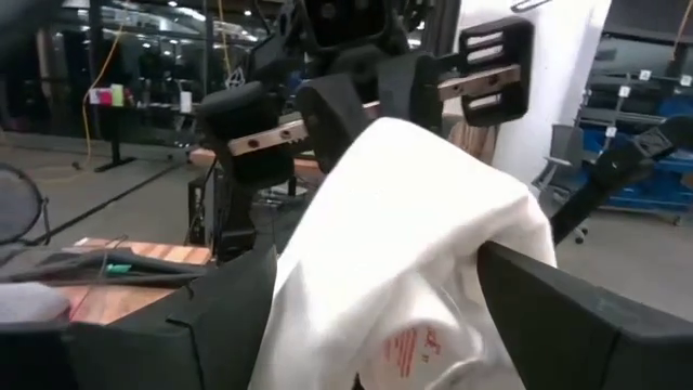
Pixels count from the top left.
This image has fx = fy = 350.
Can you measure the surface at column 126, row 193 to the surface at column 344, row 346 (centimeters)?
roughly 422.0 cm
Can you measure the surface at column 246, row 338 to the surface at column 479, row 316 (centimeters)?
roughly 6.6 cm
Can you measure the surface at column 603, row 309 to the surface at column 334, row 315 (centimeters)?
roughly 5.7 cm
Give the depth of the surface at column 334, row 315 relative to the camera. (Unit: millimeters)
roughly 88 mm
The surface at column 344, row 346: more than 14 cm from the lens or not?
no
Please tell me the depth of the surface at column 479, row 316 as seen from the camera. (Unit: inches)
roughly 4.1 in
